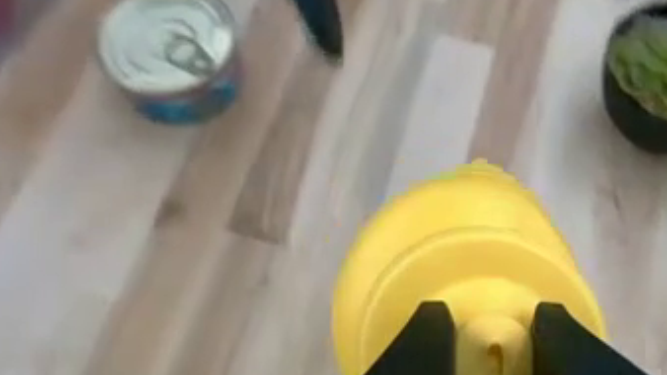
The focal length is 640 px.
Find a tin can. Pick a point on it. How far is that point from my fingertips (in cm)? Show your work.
Where the fingertips would meet: at (486, 332), depth ≈ 10.9 cm
Tin can: at (168, 30), depth ≈ 40.1 cm
Forward = object depth - fingertip depth = 40.1 - 10.9 = 29.2 cm
Right of the fingertips ≈ -17.1 cm
Down from the fingertips ≈ -14.0 cm
Straight-line distance = sqrt(forward^2 + right^2 + down^2) = sqrt(29.2^2 + (-17.1)^2 + (-14.0)^2) = 36.6 cm
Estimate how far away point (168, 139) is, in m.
0.419
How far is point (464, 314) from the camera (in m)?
0.109
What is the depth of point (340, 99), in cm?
43.9
